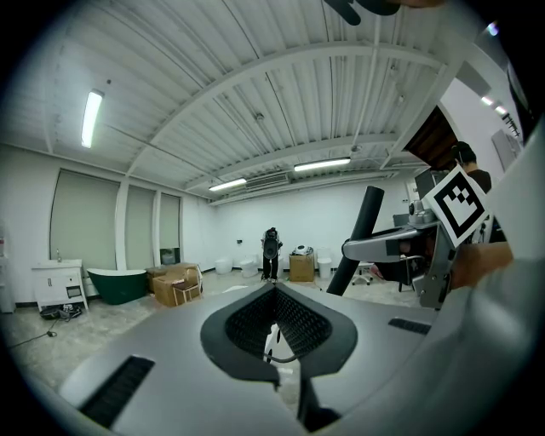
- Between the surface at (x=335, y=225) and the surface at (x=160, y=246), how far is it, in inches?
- About 201.5 in.
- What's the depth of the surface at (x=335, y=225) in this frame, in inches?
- About 140.2 in.
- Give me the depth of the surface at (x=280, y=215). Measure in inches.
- About 162.7 in.
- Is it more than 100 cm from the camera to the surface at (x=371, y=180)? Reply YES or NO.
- YES.
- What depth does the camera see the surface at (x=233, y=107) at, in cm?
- About 144.0 cm.
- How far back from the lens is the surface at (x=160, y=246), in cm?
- About 292.3 cm.
